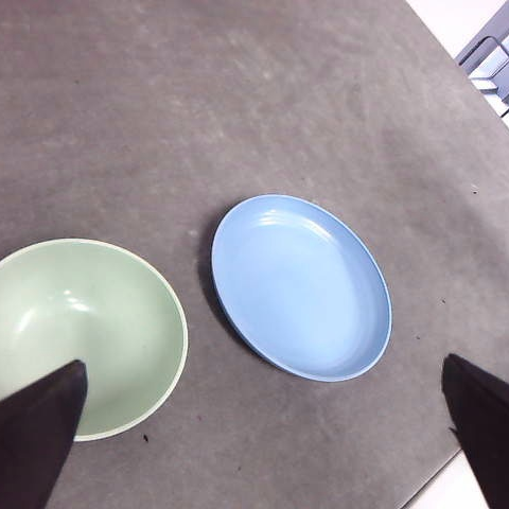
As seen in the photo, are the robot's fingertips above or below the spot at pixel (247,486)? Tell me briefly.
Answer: The robot's fingertips appear above the spot at pixel (247,486) in the photo.
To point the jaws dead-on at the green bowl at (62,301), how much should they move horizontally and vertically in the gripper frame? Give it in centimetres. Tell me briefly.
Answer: You'd move 15 centimetres to the left and 8 centimetres down.
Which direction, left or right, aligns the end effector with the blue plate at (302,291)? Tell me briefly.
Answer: Looks like right.
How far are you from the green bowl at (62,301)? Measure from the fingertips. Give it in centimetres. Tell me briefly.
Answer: The green bowl at (62,301) is 27 centimetres away.
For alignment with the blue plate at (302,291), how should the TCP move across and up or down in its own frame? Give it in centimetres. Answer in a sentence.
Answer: The gripper should go 3 centimetres to the right and 13 centimetres down.
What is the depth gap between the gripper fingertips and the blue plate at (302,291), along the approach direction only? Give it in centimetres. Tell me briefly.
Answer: The blue plate at (302,291): 33 centimetres.
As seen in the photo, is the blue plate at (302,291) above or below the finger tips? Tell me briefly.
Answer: The blue plate at (302,291) appears above the finger tips in the photo.
